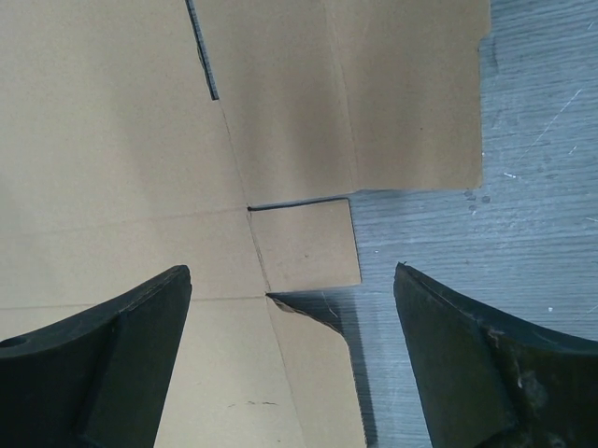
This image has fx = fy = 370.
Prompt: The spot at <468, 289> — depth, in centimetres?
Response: about 20.3 cm

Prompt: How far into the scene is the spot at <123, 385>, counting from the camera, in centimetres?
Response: about 9.3 cm

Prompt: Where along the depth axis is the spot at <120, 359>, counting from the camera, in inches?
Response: about 3.6 in

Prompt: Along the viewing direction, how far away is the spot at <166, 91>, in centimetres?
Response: about 19.4 cm

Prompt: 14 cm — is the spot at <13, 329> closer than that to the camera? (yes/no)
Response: no

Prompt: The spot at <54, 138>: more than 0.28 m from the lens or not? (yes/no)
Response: no

